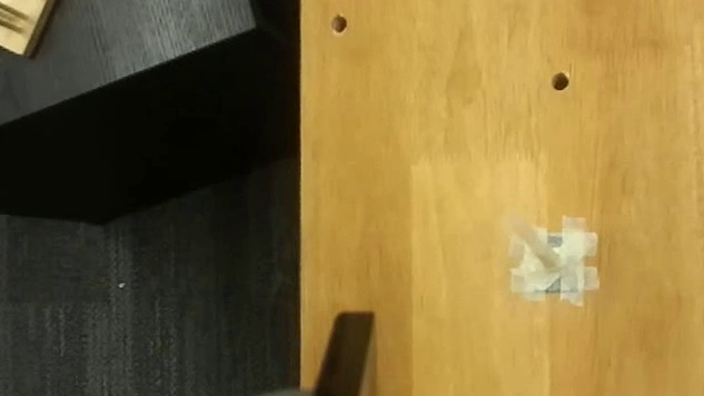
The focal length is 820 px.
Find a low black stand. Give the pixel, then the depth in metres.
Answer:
[58, 107], 0.829 metres

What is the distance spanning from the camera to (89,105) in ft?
2.767

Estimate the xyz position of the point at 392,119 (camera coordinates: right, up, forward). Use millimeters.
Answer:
(23, 44, 468)

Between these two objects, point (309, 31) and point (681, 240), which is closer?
point (681, 240)

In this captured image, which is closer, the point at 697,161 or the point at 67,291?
the point at 697,161

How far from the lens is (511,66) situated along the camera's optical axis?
452 mm

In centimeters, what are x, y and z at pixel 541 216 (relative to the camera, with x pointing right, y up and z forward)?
(10.4, -1.0, 44.0)

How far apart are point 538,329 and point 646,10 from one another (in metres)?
0.182

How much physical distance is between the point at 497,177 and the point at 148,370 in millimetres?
986

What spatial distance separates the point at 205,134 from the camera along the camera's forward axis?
1045 mm

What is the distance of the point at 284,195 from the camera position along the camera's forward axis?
4.158 feet

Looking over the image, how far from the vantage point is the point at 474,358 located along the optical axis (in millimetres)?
443

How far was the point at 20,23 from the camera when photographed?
0.822 metres

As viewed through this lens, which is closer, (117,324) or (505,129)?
(505,129)

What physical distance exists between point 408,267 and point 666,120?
162 mm

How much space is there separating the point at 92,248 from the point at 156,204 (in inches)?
5.19

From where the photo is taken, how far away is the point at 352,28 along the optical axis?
0.480m

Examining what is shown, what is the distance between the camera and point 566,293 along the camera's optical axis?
0.432 metres
